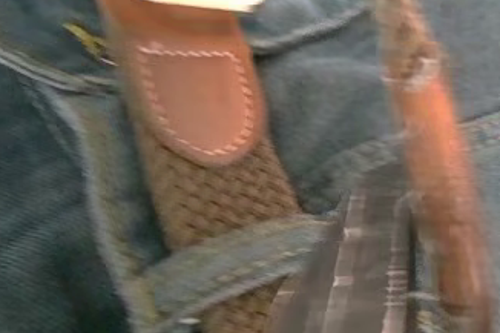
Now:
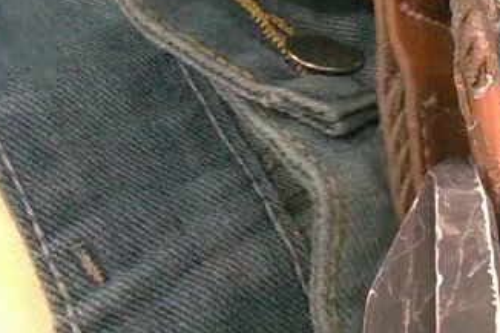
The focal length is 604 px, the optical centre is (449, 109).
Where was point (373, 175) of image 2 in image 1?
moved
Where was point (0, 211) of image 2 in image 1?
out of view
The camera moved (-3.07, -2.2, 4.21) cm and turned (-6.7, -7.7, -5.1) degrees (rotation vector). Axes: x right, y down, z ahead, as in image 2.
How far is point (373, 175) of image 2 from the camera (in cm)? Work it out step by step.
In image 1: it moved, so can't triangulate
Depth ≈ 11.4 cm
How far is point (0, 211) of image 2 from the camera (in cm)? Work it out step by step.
In image 1: out of view, so can't triangulate
Depth ≈ 11.2 cm
